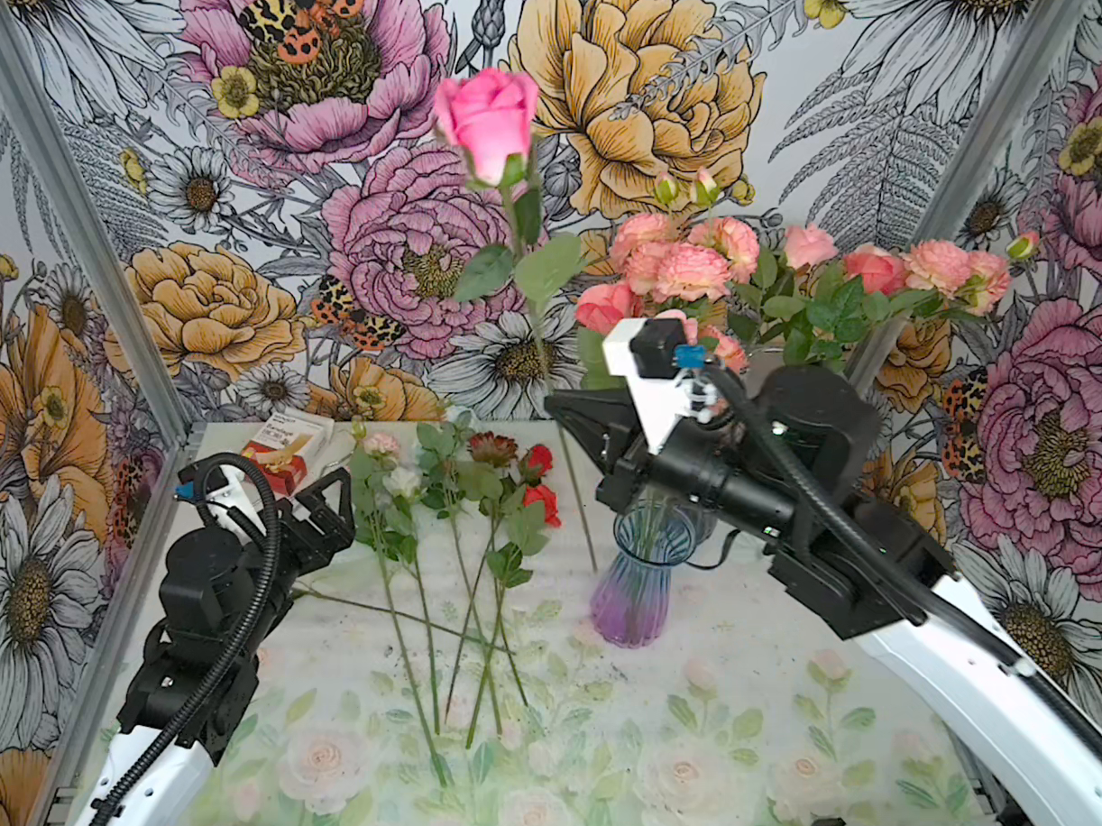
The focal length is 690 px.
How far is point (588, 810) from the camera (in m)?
0.828
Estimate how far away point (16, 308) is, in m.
0.843
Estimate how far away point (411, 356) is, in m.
1.164
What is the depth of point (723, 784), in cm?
85.0
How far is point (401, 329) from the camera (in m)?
1.125
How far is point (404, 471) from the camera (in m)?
1.095
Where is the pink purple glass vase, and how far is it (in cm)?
(630, 601), 87.0 cm
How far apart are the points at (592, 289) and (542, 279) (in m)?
0.352
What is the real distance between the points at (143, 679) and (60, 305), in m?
0.643
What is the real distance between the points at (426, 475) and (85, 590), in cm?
52.8
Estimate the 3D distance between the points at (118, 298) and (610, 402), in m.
0.849
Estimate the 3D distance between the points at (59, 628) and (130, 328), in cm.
46.5
